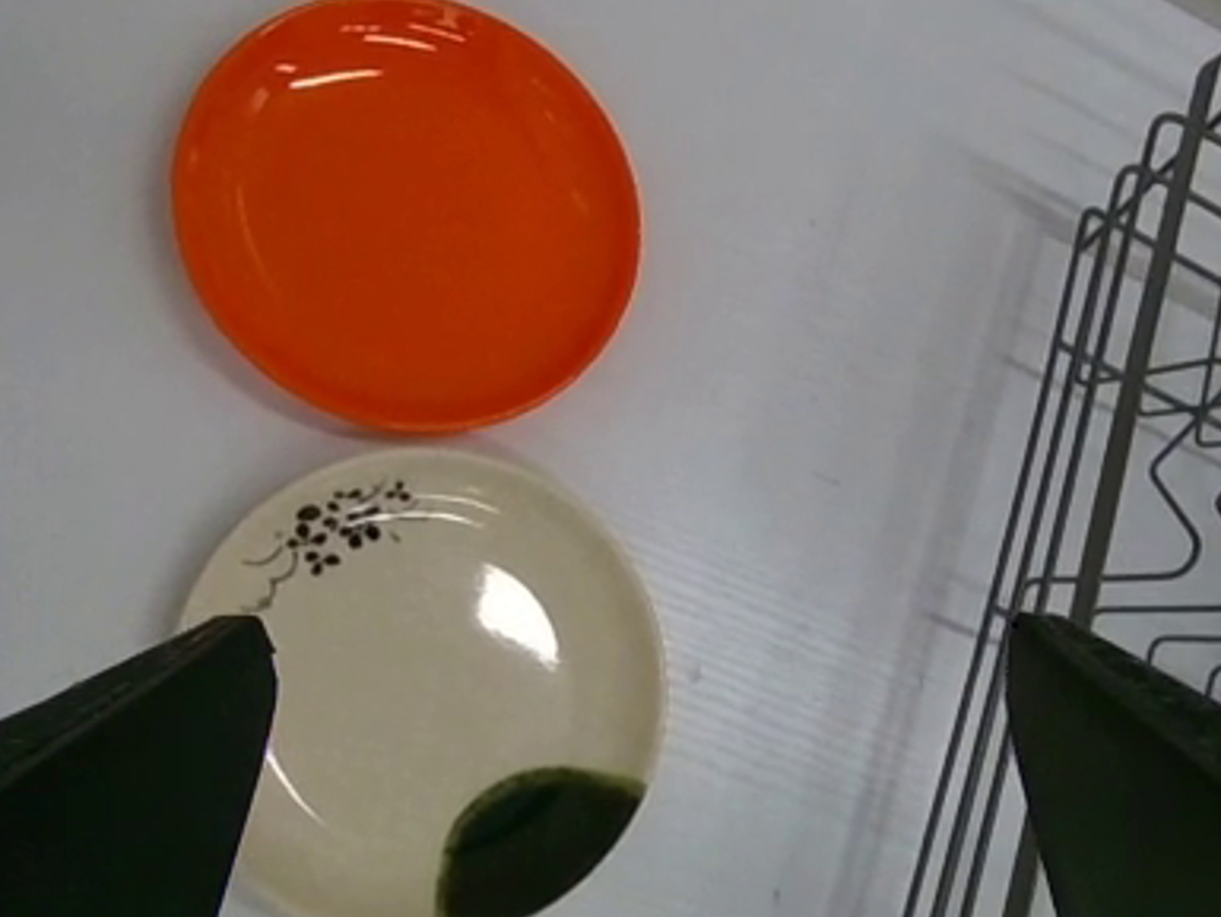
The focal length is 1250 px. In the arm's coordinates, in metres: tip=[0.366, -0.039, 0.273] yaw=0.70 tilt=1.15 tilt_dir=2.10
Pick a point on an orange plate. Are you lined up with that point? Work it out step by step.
Orange plate: at (407, 204)
Spot straight below the gripper: (374, 737)
Gap right in the picture ≈ 0.002 m
Gap up in the picture ≈ 0.175 m
Picture right, in the arm's axes = (cos(yaw), sin(yaw)) = (cos(0.70), sin(0.70)) = (0.765, 0.644)
Picture up, in the arm's axes = (-sin(yaw), cos(yaw)) = (-0.644, 0.765)
Move = gap right × picture right + gap up × picture up = 0.002 × (0.765, 0.644) + 0.175 × (-0.644, 0.765) = (-0.111, 0.135) m
Goal = tip + move = (0.366, -0.039) + (-0.111, 0.135) = (0.255, 0.096) m
Length of the move = √((-0.111)² + 0.135²) = 0.175 m
Lined up (within 0.02 m)? 0.175 ≥ 0.02, so no
